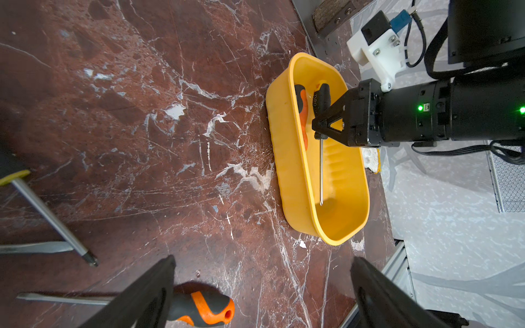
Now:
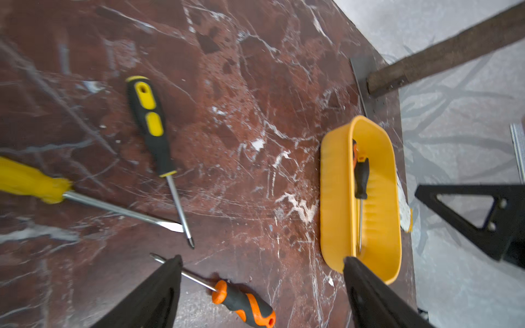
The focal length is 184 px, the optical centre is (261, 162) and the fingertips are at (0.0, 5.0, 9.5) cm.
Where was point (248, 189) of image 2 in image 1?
[171, 170]
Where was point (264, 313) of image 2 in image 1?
[217, 308]
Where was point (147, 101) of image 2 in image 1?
out of view
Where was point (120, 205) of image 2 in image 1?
out of view
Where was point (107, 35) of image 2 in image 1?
out of view
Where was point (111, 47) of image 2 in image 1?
out of view
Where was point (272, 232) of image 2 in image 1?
[219, 213]
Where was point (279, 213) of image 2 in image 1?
[223, 190]
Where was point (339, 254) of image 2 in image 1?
[302, 216]
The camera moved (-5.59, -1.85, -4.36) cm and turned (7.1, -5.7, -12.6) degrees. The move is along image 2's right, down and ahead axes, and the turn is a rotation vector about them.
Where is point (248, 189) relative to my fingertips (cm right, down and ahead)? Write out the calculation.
Match in image 1: (171, 170)
Lens distortion: small
Corrected for the turn = (171, 170) rotated by (-7.1, 5.7, 12.6) degrees = (190, 175)
Shift in x = 190 − 248 = -58 px
Pixels from centre = 190 − 261 = -71 px
Depth = (focal length × move right − pixels from centre × move ahead) ÷ shift = (184 × (-5.59) − (-71) × (-4.36)) ÷ (-58) = (-1028.56 − 309.56) ÷ (-58) = -1338.12 ÷ (-58) = 23.1 cm
Right of the camera ≈ -1.6 cm
Down from the camera ≈ 3.1 cm
From the fingertips = (right, down, depth) − fingertips = (-1.6, 3.1, 23.1) − (0.0, 5.0, 9.5) = (-1.6, -1.9, 13.6) cm
Between the fingers? no
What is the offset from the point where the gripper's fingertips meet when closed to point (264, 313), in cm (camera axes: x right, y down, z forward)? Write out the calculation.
Match in image 1: (217, 308)
Lens distortion: small
Corrected for the turn = (217, 308) rotated by (-7.1, 5.7, 12.6) degrees = (196, 331)
Shift in x = 196 − 264 = -68 px
Pixels from centre = 196 − 261 = -65 px
Depth = (focal length × move right − pixels from centre × move ahead) ÷ shift = (184 × (-5.59) − (-65) × (-4.36)) ÷ (-68) = (-1028.56 − 283.4) ÷ (-68) = -1311.96 ÷ (-68) = 19.3 cm
Right of the camera ≈ 0.4 cm
Down from the camera ≈ 14.8 cm
From the fingertips = (right, down, depth) − fingertips = (0.4, 14.8, 19.3) − (0.0, 5.0, 9.5) = (0.4, 9.8, 9.8) cm
Between the fingers? no
